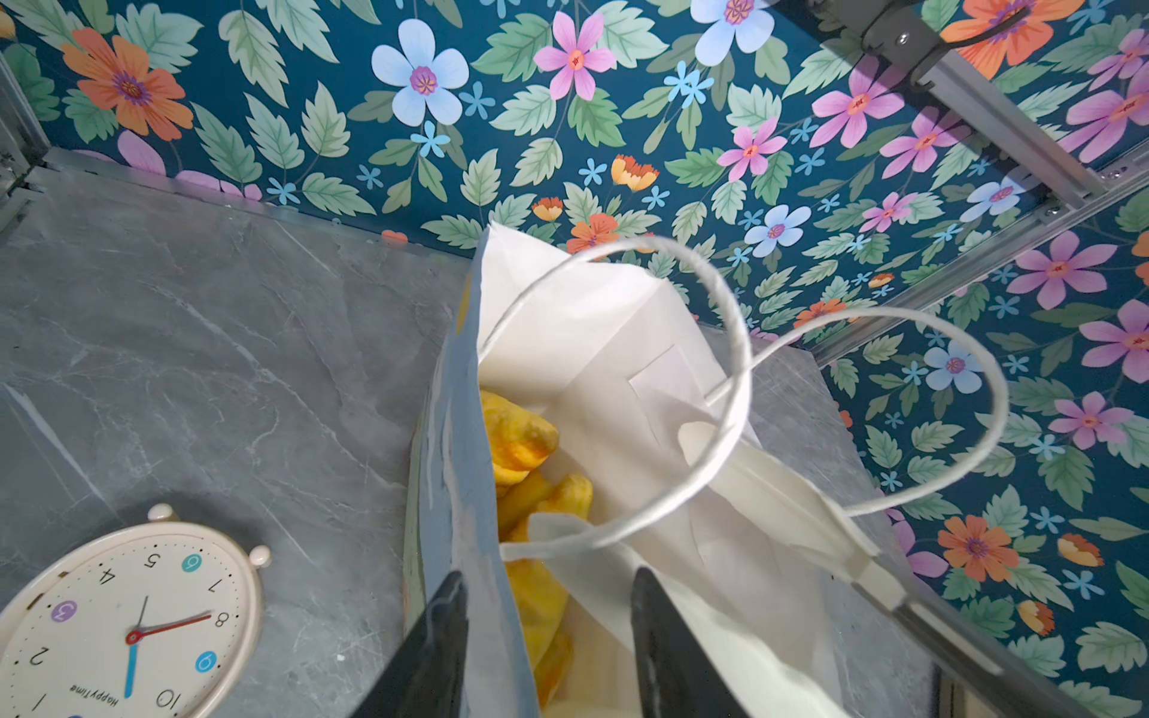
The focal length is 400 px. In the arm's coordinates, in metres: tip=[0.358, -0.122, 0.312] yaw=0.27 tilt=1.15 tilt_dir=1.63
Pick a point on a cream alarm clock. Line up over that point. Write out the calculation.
Cream alarm clock: at (129, 634)
Spot straight below the gripper: (503, 613)
Gap right in the picture ≈ -0.154 m
Gap up in the picture ≈ 0.008 m (measured in the arm's xy plane; from this camera angle, the point appears below the landing spot)
Picture right, in the arm's axes = (cos(yaw), sin(yaw)) = (cos(0.27), sin(0.27)) = (0.964, 0.267)
Picture up, in the arm's axes = (-sin(yaw), cos(yaw)) = (-0.267, 0.964)
Move = gap right × picture right + gap up × picture up = -0.154 × (0.964, 0.267) + 0.008 × (-0.267, 0.964) = (-0.151, -0.033) m
Goal = tip + move = (0.358, -0.122) + (-0.151, -0.033) = (0.207, -0.155) m
Distance to move = √((-0.151)² + (-0.033)²) = 0.155 m
Lined up already (within 0.02 m)? 0.155 ≥ 0.02, so no
